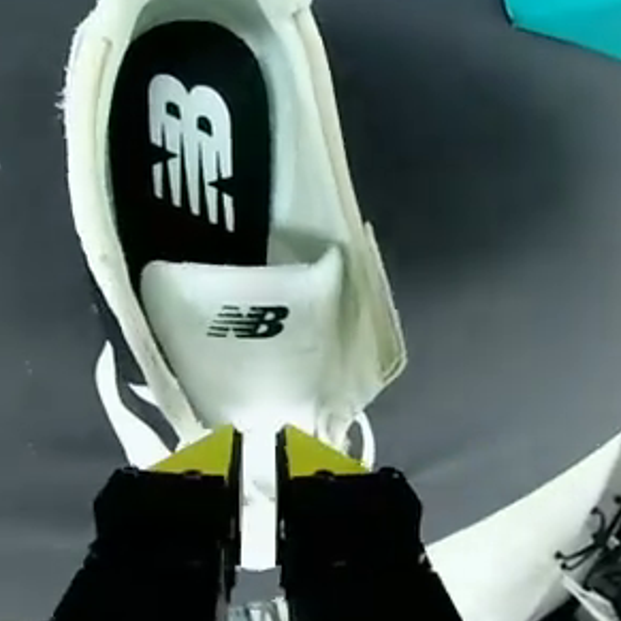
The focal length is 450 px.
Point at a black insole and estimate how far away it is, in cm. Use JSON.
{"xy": [188, 131], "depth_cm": 15.6}
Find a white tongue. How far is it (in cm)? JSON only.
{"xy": [246, 338], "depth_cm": 12.0}
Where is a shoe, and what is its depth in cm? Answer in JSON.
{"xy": [227, 242], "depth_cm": 17.4}
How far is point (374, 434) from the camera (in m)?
0.266
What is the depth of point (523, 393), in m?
0.300
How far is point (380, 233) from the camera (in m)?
0.232
